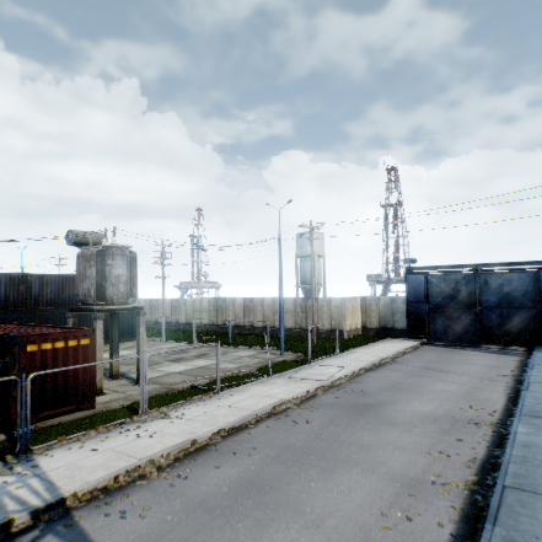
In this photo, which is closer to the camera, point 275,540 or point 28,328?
point 275,540

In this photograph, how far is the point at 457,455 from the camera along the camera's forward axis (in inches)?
414

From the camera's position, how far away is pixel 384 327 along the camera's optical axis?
34848 millimetres

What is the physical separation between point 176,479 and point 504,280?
28720mm

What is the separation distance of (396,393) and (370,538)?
1034cm

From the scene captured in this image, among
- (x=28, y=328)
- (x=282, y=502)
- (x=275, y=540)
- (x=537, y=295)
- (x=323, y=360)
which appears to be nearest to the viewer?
(x=275, y=540)

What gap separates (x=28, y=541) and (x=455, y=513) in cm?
815

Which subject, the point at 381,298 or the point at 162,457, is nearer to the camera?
the point at 162,457

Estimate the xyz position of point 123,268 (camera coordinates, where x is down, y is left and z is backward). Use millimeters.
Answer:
(-43, 6731, -18007)

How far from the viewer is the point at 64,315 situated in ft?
100

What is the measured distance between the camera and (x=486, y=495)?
844cm

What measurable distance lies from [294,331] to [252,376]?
16.8 meters

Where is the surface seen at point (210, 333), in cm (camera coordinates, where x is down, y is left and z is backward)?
(637, 597, -3907)

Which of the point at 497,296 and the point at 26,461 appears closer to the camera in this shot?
the point at 26,461

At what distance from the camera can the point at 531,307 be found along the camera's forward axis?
28657 millimetres

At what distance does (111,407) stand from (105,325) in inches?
787

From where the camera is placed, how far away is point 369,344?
3030cm

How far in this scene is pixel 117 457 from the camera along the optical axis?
407 inches

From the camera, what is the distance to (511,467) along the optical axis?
9.30 m

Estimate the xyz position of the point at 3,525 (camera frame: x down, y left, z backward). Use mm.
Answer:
(4875, 5103, -7522)

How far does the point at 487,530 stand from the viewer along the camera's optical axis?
273 inches

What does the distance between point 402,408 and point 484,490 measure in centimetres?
607

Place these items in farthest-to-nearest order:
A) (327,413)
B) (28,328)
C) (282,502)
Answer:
1. (28,328)
2. (327,413)
3. (282,502)
